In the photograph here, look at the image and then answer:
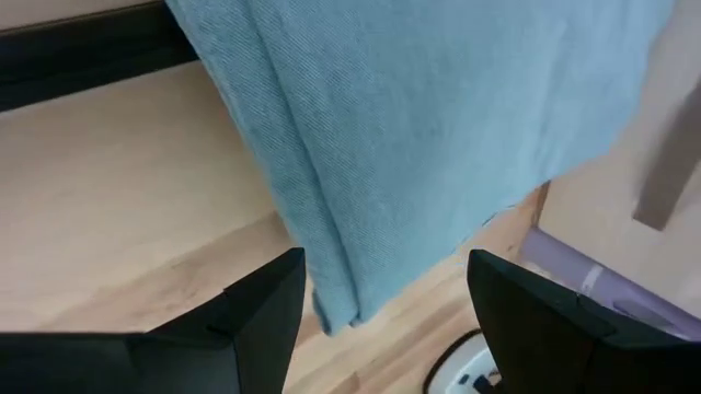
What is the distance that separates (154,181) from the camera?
0.521 ft

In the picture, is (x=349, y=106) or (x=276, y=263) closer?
(x=276, y=263)

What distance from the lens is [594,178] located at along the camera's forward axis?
33.7cm

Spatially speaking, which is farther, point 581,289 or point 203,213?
point 581,289

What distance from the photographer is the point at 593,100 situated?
0.676 ft

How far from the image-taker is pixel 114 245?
0.163 meters

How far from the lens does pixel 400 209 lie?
0.153 metres

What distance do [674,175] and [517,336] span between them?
308 millimetres

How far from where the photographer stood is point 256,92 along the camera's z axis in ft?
0.382

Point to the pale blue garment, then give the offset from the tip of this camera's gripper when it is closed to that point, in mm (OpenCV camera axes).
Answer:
(439, 120), offset (25, -52, 36)

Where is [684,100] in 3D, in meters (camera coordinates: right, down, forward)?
(0.245, -0.075, 0.261)

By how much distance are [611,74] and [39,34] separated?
260 millimetres

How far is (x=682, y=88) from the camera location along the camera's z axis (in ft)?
0.850

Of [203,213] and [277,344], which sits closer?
[277,344]

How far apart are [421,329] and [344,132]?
30.9 cm

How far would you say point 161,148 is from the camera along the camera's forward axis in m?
0.154

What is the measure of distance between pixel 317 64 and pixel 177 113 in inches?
2.86

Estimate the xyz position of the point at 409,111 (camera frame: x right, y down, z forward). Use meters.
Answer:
(0.021, -0.034, 0.136)
